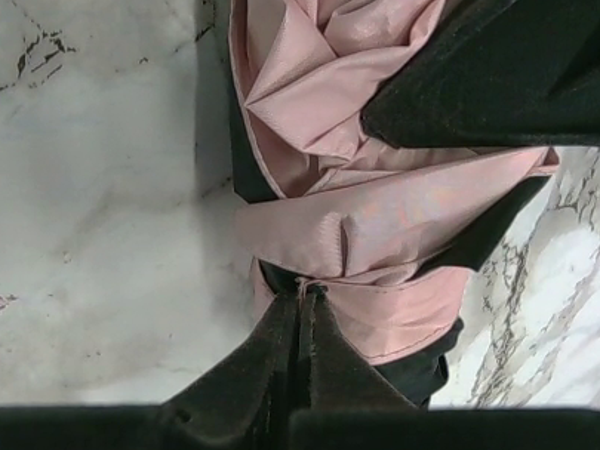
> Give an estimate of the distance between the surface at column 542, row 296 and the surface at column 531, row 133. Measure in cm.
17.9
> Give me the depth of the surface at column 531, row 133. Measure in cm.
11.2
> Please compare the surface at column 542, row 296 and the surface at column 517, row 102 and say which is nearer to the camera.
surface at column 517, row 102
> Could you estimate how far the surface at column 28, row 387 is from the camera? Measure in cm.
17.8
> Give the depth of the surface at column 455, row 27 relative to the camera. Measure in cm.
10.3
> I need the actual distance from the surface at column 436, row 267 to the surface at column 28, row 387, not the on-screen one. Measure in cm.
12.8
> does the surface at column 345, row 169 exceed 23 centimeters in distance from the camera
no
